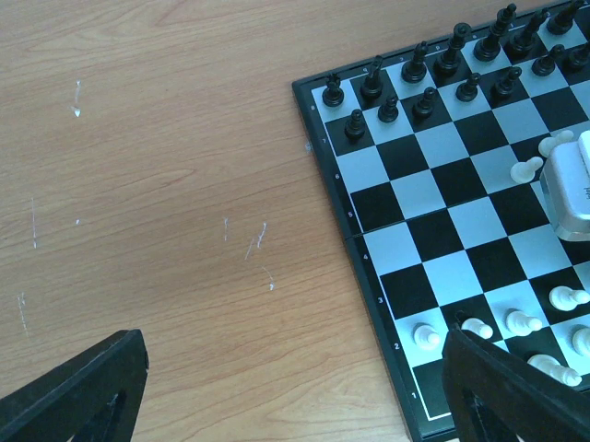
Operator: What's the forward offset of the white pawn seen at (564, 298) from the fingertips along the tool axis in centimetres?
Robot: I'd say 11.8 cm.
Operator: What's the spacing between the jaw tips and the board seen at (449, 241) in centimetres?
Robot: Approximately 19.5 cm.
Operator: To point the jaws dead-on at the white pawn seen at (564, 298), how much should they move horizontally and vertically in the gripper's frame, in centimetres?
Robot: You'd move 17.5 cm to the right and 7.0 cm down.
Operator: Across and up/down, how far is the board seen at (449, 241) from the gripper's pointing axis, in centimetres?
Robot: The alignment correction needed for the board seen at (449, 241) in the gripper frame is 11.0 cm to the right and 4.8 cm down.
